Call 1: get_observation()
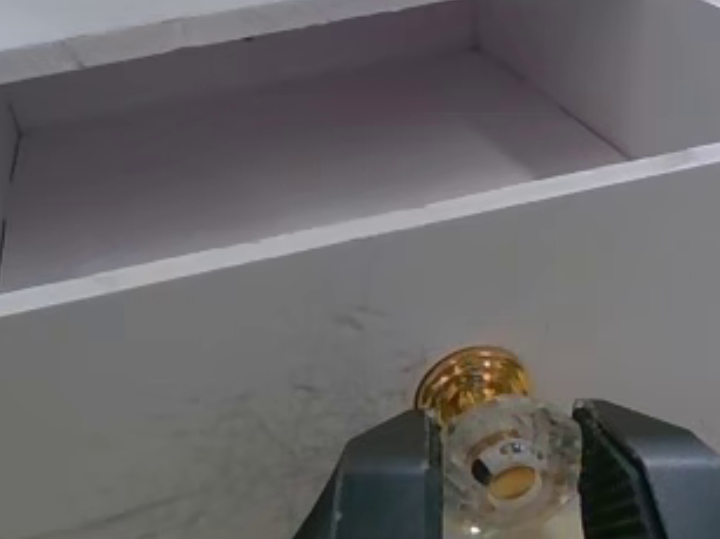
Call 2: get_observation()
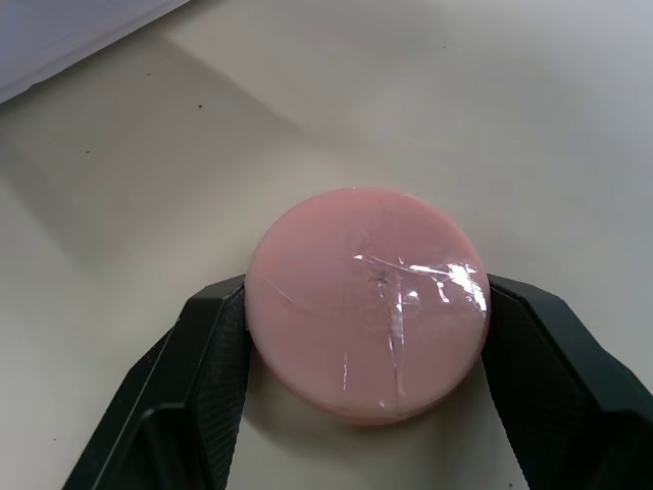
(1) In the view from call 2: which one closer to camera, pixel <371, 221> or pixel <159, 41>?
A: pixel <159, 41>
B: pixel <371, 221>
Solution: B
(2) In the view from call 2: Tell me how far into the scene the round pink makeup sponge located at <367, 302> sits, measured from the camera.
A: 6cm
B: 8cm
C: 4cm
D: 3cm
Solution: B
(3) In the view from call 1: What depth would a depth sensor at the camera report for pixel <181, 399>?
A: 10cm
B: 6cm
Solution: A
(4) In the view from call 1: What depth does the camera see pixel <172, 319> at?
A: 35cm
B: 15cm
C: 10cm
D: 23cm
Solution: C
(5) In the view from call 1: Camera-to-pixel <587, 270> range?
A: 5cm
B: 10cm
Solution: B
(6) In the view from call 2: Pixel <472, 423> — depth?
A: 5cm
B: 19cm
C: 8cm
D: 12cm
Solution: C
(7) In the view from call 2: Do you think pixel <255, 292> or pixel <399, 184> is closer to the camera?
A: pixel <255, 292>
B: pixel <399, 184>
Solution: A
